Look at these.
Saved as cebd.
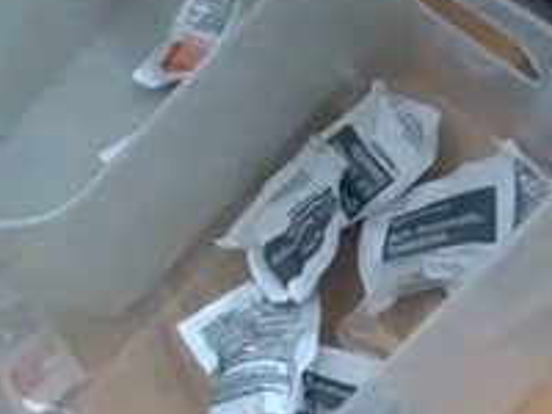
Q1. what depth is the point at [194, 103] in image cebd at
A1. 11.4 inches

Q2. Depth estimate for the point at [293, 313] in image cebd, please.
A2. 11.1 inches

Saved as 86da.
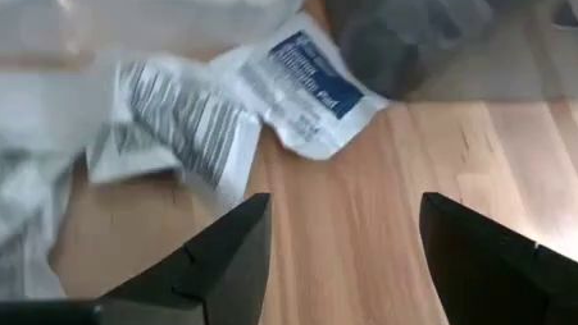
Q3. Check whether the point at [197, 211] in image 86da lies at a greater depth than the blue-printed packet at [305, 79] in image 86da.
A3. no

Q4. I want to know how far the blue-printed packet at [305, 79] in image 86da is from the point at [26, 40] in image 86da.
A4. 3.4 inches

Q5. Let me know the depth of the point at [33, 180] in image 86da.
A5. 4.3 inches

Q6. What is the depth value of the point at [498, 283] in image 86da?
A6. 2.7 inches

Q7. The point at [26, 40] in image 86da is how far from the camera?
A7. 4.8 inches

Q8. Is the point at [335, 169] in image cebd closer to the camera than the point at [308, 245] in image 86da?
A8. no

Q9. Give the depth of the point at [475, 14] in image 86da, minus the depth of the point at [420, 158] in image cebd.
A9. -6.7 inches

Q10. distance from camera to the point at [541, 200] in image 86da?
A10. 6.9 inches

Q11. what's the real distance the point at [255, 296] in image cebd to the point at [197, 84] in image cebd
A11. 2.7 inches

